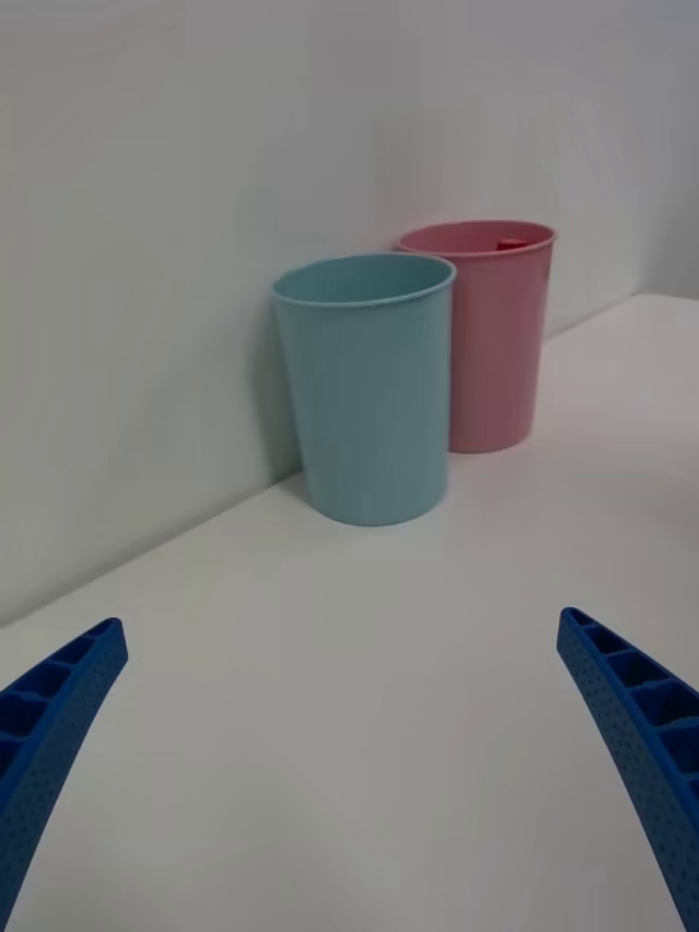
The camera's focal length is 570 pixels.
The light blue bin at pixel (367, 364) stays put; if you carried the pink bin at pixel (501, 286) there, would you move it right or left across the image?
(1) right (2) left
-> (2)
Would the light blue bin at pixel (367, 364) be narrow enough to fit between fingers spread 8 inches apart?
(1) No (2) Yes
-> (2)
